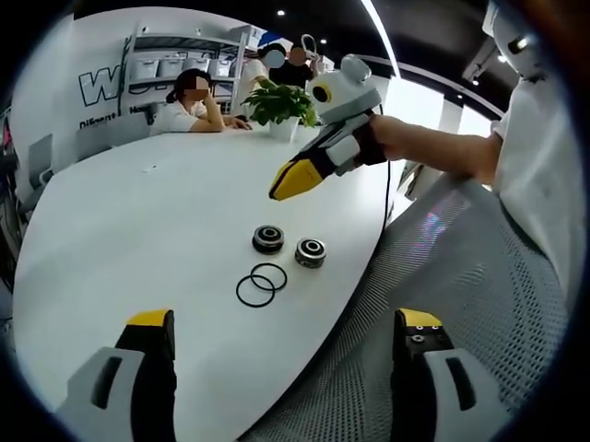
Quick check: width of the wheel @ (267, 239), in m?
about 0.042m
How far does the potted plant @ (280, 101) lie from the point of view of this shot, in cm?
about 77.6cm
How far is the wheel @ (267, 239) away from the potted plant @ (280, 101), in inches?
about 30.9in
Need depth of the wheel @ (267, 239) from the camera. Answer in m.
about 0.256m
